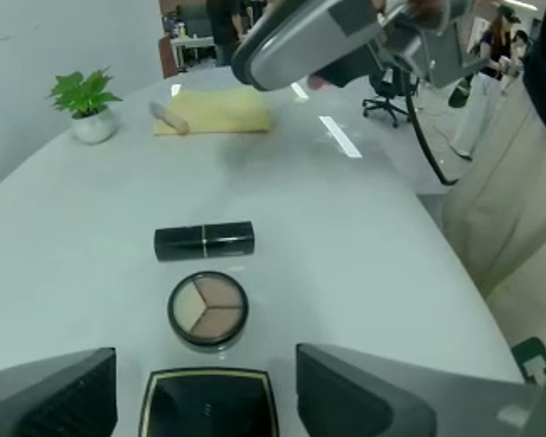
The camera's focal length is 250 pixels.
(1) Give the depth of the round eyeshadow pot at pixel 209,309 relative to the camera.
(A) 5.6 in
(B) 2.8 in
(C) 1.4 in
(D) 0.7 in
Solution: (A)
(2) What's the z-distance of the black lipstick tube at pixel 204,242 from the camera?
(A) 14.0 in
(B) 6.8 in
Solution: (B)
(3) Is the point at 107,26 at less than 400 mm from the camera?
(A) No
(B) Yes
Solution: (A)
